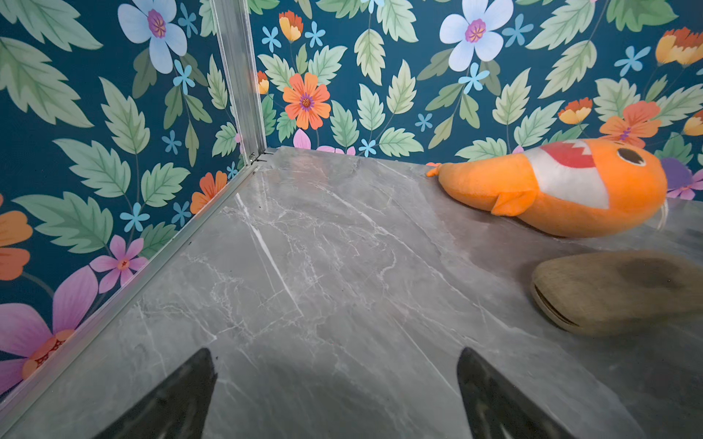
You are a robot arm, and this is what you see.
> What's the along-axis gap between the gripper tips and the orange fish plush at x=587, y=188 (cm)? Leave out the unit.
16.2
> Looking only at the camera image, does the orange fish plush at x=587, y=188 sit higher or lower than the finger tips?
higher
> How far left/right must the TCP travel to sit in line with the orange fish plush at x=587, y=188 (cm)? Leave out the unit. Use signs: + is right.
+23.9
